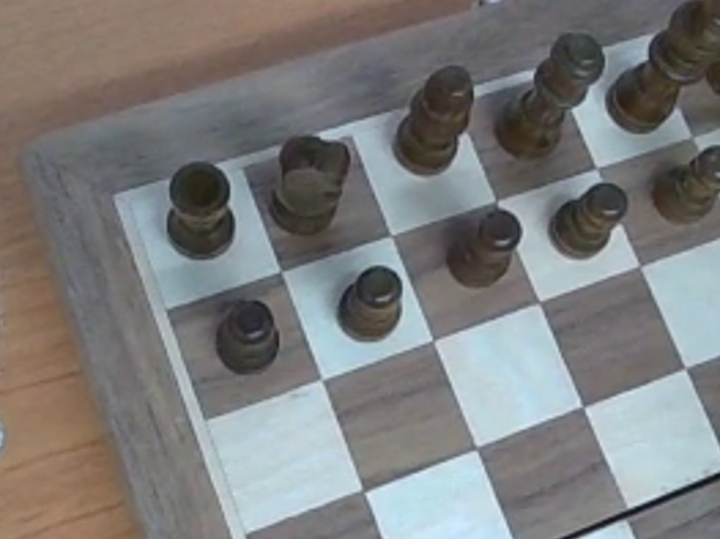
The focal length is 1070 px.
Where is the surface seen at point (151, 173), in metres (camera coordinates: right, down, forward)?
(-0.053, -0.024, 0.279)

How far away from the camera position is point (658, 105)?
0.288 m

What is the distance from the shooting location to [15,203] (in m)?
0.297

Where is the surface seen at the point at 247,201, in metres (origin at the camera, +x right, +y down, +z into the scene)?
(-0.029, -0.017, 0.279)

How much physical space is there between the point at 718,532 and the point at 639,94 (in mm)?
117

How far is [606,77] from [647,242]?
0.160ft

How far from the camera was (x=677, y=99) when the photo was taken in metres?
0.304

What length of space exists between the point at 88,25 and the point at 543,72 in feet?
0.444

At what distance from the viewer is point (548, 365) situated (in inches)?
10.89

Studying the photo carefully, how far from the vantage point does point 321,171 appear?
0.809ft

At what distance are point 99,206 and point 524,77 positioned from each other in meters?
0.120

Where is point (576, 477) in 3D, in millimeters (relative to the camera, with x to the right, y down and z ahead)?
(55, 53, 269)

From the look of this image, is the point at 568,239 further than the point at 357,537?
Yes

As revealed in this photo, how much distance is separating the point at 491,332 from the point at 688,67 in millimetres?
83

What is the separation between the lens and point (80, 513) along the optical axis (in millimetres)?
276

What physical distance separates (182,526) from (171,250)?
69mm

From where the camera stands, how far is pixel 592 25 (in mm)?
307

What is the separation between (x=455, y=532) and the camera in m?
0.262

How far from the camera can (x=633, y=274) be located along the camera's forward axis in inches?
11.29

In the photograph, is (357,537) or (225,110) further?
(225,110)
